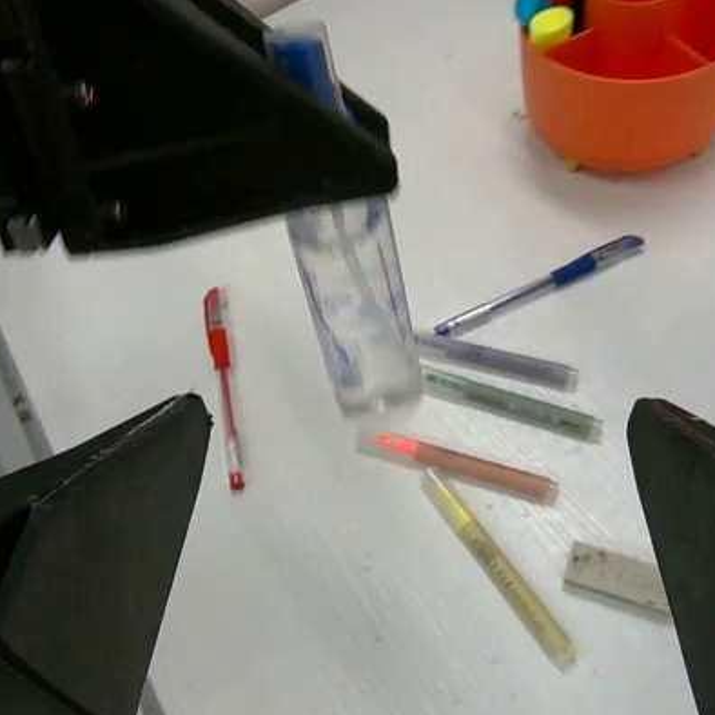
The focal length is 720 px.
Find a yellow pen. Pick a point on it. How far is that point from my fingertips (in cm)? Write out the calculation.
Where the fingertips would meet: at (413, 413), depth ~ 14.9 cm
Yellow pen: at (441, 492), depth ~ 39.0 cm
Ahead = object depth - fingertip depth = 39.0 - 14.9 = 24.1 cm
Right of the fingertips ~ 1.6 cm
Down from the fingertips ~ 7.7 cm
Distance = sqrt(ahead**2 + right**2 + down**2) = sqrt(24.1**2 + 1.6**2 + 7.7**2) = 25.4 cm
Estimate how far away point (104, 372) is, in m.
0.477
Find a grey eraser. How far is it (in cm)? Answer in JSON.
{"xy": [597, 570], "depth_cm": 35.1}
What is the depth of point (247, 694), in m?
0.352
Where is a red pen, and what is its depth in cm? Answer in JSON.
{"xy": [215, 298], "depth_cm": 49.3}
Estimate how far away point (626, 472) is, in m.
0.387
